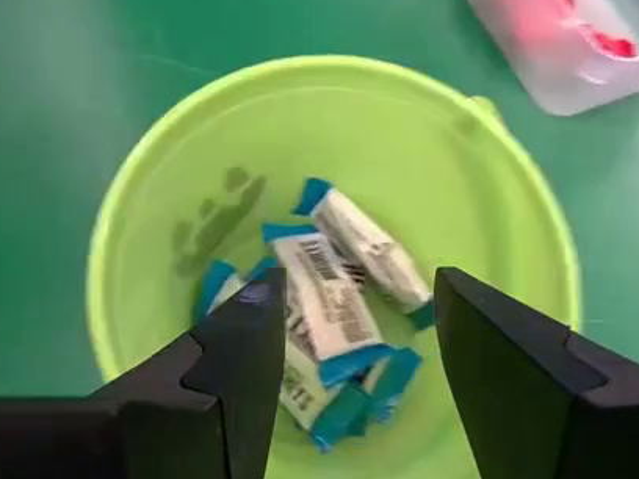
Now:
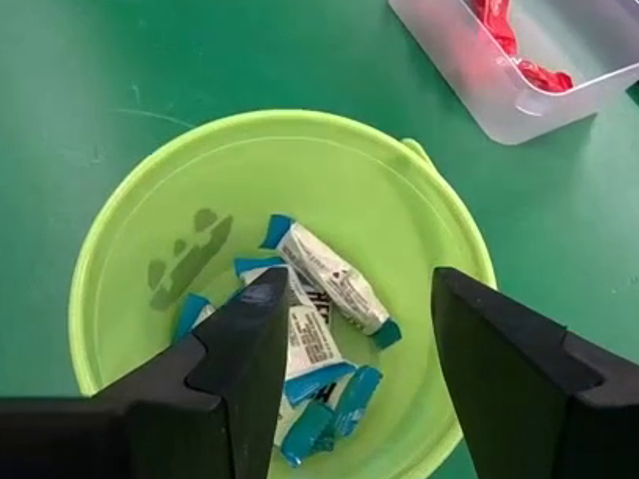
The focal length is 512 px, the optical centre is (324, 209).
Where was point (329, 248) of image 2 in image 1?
[369, 217]
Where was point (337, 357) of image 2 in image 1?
[376, 337]
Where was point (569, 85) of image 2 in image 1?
[633, 52]
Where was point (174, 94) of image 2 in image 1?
[201, 44]
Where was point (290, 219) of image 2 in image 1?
[327, 184]
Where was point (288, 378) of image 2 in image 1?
[323, 359]
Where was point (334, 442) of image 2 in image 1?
[366, 427]
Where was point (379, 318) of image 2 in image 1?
[420, 296]
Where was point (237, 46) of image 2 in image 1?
out of view
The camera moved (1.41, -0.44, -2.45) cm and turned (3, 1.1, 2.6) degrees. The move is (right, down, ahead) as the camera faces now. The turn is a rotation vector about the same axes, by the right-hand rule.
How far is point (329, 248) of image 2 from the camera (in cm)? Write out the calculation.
In image 1: (369, 217)
Lens distortion: small
Without the rotation = (369, 217) rotated by (-3, -1.1, -2.6) degrees = (360, 242)
Disparity in x = 360 − 329 = 31 px
Pixels from centre = 360 − 324 = 36 px
Depth = (focal length × move right − pixels from centre × move ahead) / disparity = (512 × 1.41 − 36 × (-2.45)) / 31 = (721.92 − (-88.2)) / 31 = 810.12 / 31 = 26.1 cm
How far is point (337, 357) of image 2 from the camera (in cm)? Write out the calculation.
In image 1: (376, 337)
Lens distortion: small
Without the rotation = (376, 337) rotated by (-3, -1.1, -2.6) degrees = (373, 363)
Disparity in x = 373 − 337 = 36 px
Pixels from centre = 373 − 324 = 49 px
Depth = (focal length × move right − pixels from centre × move ahead) / disparity = (512 × 1.41 − 49 × (-2.45)) / 36 = (721.92 − (-120.05)) / 36 = 841.97 / 36 = 23.4 cm
